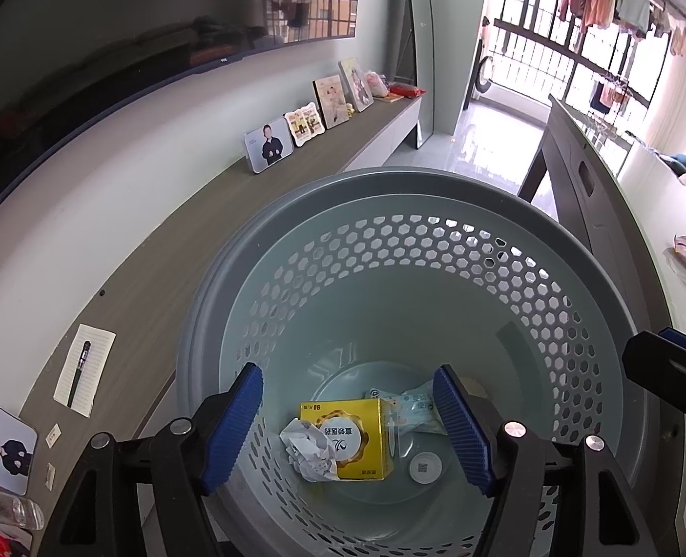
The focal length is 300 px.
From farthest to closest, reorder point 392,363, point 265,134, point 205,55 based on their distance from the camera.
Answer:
1. point 265,134
2. point 205,55
3. point 392,363

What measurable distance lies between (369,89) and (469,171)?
0.839 metres

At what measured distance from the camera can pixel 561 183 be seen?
0.489 meters

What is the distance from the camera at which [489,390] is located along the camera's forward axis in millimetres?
242

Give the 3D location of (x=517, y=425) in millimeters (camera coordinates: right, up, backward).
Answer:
(49, -41, -67)

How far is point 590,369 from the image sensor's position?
0.150 m

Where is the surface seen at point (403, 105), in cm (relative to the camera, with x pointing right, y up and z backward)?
(28.4, 83.2, -124.6)

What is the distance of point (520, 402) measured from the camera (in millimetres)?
213

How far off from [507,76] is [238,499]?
13.424 feet

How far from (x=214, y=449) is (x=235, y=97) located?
86.6cm

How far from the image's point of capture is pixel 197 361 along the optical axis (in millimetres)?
105

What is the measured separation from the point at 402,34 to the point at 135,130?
165.8 centimetres

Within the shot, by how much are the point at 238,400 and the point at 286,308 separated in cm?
12.1

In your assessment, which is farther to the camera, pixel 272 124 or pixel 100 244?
pixel 272 124

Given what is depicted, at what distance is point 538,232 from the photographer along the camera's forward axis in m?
0.184

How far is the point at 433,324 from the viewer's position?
0.889 ft

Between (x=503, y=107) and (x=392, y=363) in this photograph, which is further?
(x=503, y=107)

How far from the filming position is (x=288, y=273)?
192mm

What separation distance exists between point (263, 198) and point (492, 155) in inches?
73.79

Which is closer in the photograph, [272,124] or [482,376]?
[482,376]

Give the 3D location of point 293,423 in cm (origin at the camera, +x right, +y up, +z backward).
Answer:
(-3.5, -10.0, -18.9)

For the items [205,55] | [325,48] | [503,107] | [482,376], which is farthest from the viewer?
[503,107]

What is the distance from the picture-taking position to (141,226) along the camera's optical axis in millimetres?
579
